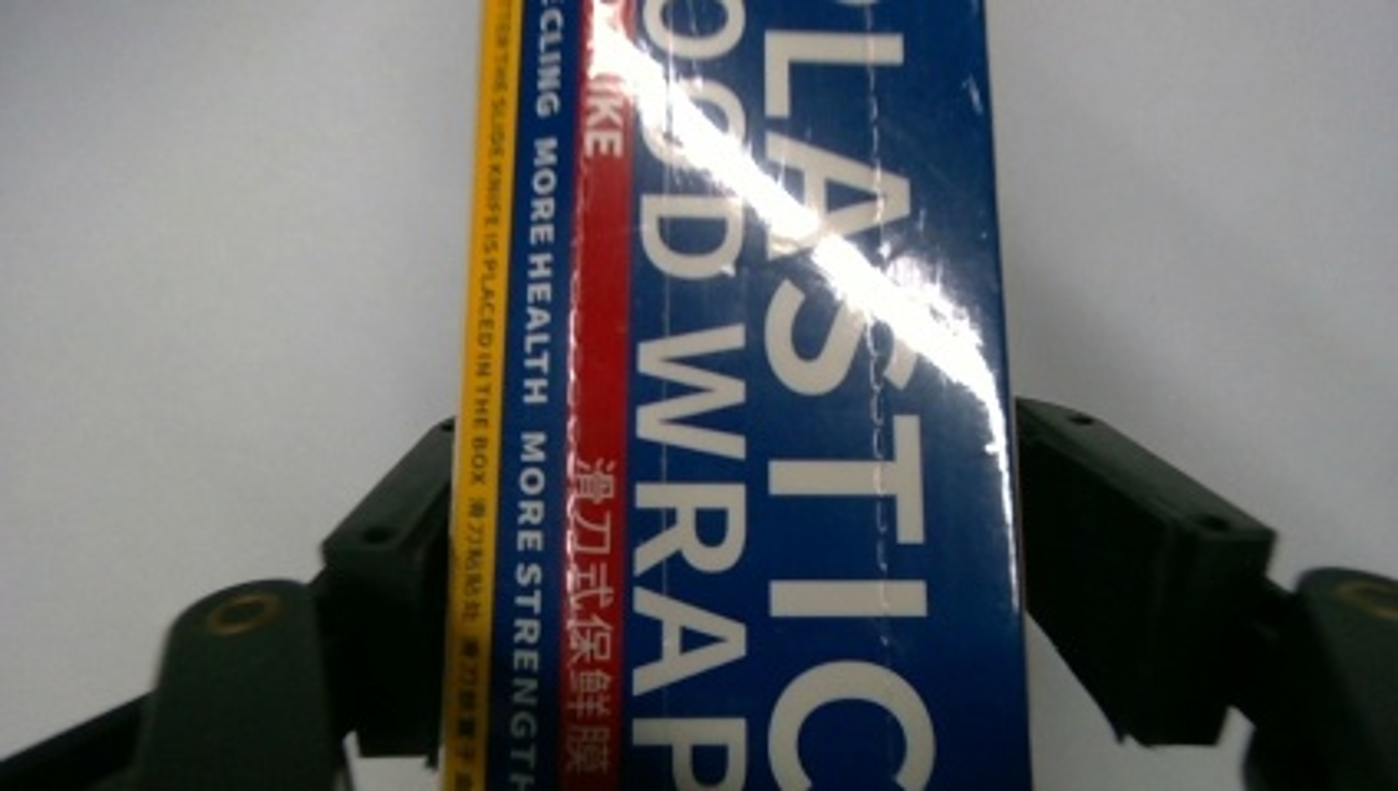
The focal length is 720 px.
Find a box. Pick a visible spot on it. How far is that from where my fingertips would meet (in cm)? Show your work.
Where the fingertips would meet: pixel (754, 437), depth ≈ 11.2 cm
Box: pixel (736, 575), depth ≈ 6.3 cm
Ahead = object depth - fingertip depth = 6.3 - 11.2 = -4.9 cm
Right of the fingertips ≈ -0.5 cm
Down from the fingertips ≈ 0.9 cm
Total distance = √(ahead² + right² + down²) = √((-4.9)² + (-0.5)² + 0.9²) = 5.0 cm
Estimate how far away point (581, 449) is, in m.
0.065
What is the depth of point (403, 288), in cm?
12.8
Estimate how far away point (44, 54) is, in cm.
13.5
